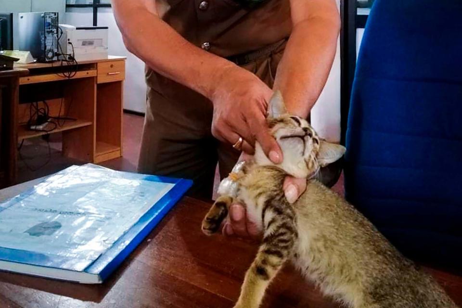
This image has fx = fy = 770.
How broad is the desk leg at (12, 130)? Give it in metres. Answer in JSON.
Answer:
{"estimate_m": 0.07}
